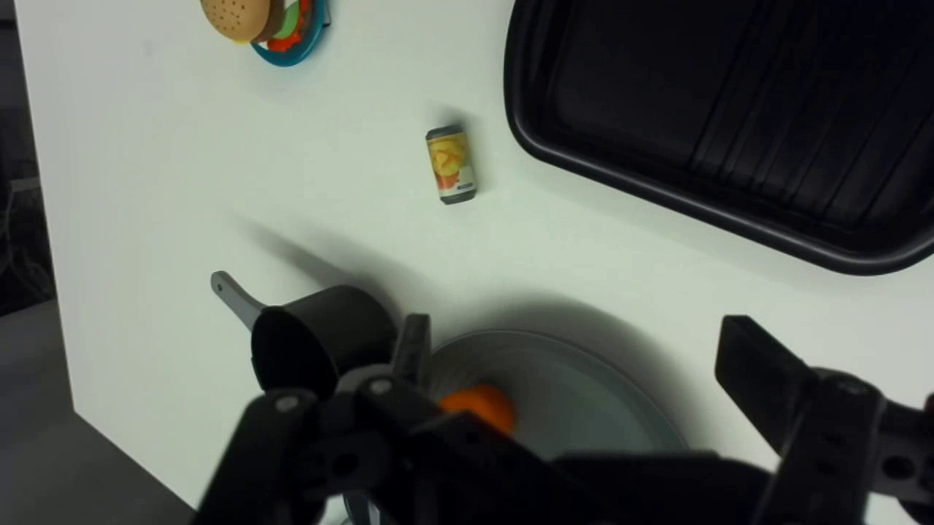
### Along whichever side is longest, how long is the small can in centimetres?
5.3

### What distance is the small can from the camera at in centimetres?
37.2

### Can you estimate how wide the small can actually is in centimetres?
2.6

